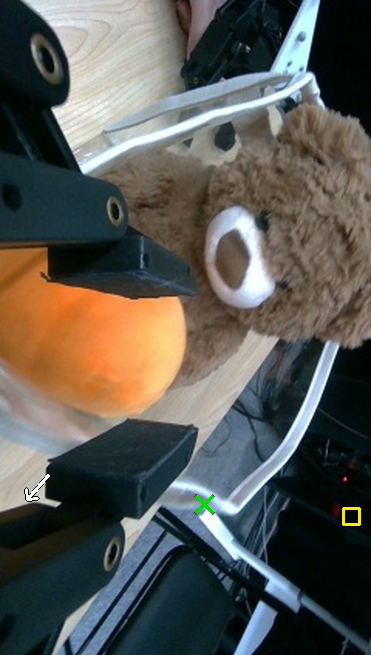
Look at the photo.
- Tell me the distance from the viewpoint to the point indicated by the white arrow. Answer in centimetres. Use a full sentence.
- Along the camera's viewing axis, the point indicated by the white arrow is 31.6 cm out.
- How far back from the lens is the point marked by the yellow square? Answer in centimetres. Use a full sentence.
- The point marked by the yellow square sits 157.6 cm from the camera.
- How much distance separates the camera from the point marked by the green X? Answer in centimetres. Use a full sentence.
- The range from the camera to the point marked by the green X is 18.4 cm.
